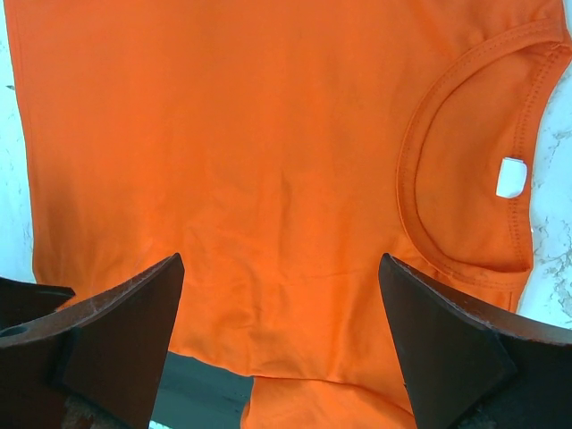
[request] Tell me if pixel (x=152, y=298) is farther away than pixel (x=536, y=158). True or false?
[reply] False.
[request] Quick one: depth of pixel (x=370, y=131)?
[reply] The camera depth at pixel (x=370, y=131) is 27.8 cm.
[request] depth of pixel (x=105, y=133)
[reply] The range from the camera to pixel (x=105, y=133) is 40.4 cm.
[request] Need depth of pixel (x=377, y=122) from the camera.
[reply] The camera is separated from pixel (x=377, y=122) by 27.5 cm.
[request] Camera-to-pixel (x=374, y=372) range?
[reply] Along the camera's viewing axis, pixel (x=374, y=372) is 30.4 cm out.
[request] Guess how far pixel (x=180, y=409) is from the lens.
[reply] From where the picture was taken, pixel (x=180, y=409) is about 41.7 cm away.
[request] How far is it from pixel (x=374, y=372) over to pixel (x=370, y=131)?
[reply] distance from pixel (x=374, y=372) to pixel (x=370, y=131) is roughly 20.6 cm
